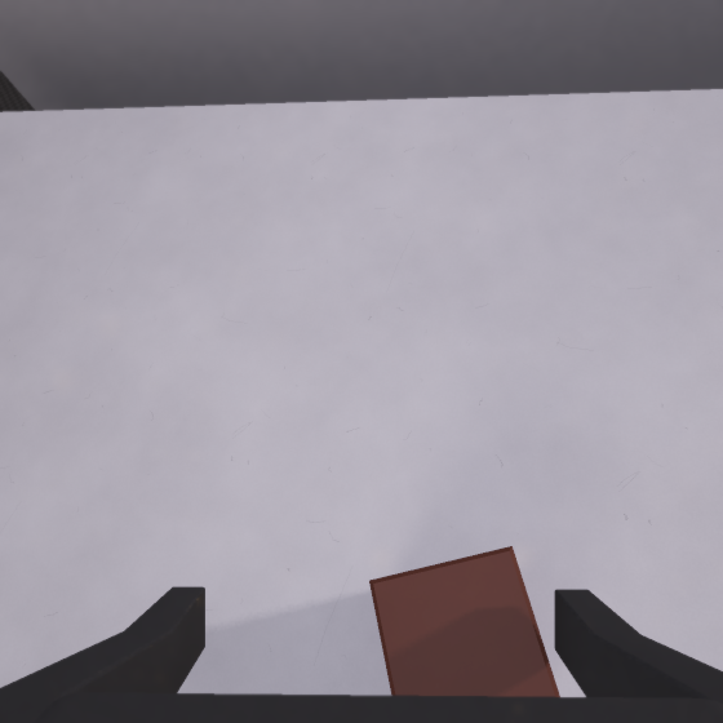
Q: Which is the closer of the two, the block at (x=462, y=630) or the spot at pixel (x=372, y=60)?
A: The block at (x=462, y=630).
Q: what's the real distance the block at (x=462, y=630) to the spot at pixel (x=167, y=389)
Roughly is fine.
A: 18 centimeters.
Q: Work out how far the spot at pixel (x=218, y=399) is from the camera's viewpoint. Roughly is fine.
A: 27 centimeters.
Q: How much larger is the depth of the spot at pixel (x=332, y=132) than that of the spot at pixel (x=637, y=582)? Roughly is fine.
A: 13 centimeters.
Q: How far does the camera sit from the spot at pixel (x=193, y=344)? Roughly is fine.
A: 28 centimeters.
